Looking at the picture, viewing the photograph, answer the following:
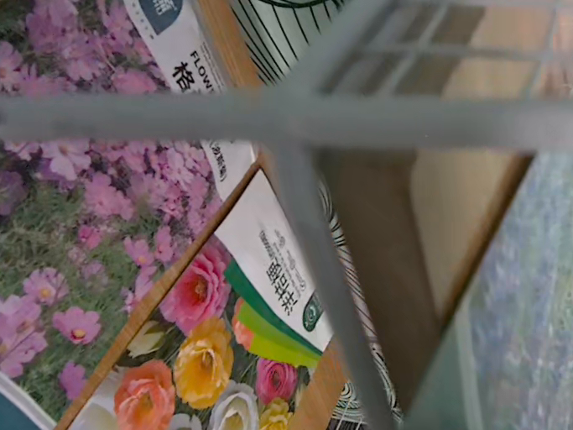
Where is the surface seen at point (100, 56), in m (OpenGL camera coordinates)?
(-0.059, 0.052, -0.222)

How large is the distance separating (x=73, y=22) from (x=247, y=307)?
14.3 cm

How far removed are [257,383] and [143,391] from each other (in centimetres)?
7.1

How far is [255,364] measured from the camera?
30.5 cm

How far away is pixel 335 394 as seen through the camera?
0.372m

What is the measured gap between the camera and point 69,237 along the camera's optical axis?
21.6 cm

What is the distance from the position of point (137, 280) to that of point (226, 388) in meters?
0.079

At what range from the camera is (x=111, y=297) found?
23.2cm

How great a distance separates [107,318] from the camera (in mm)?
231

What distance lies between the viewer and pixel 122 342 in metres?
0.239

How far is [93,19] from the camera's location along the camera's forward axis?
0.218 metres

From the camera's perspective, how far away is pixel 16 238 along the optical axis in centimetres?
20.4

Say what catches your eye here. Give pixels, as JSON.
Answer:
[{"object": "seed bag", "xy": [533, 312]}]

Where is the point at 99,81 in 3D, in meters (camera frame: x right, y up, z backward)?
(-0.059, 0.043, -0.221)
